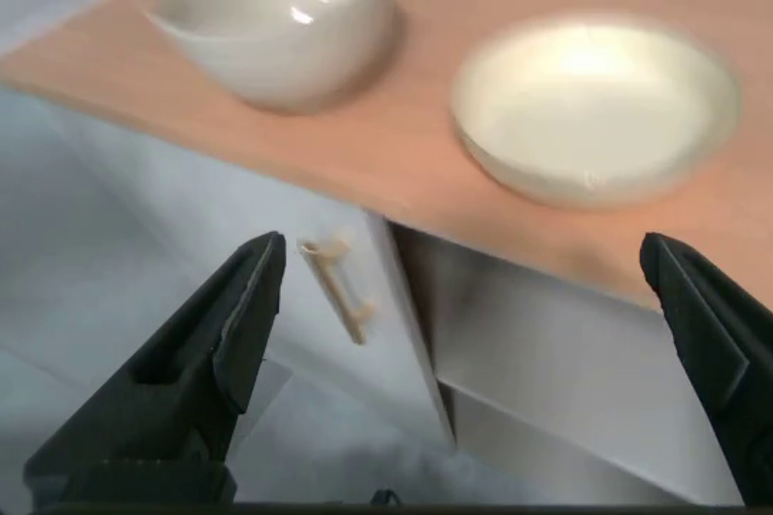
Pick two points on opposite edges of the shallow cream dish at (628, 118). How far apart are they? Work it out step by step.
True size ~ 14.4 cm
Opposite edges: (452, 96), (732, 131)
Size in the image = sqrt((732 - 452)**2 + (131 - 96)**2) = 282 px
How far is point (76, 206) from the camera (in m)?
0.541
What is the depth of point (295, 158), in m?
0.301
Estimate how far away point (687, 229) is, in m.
0.216
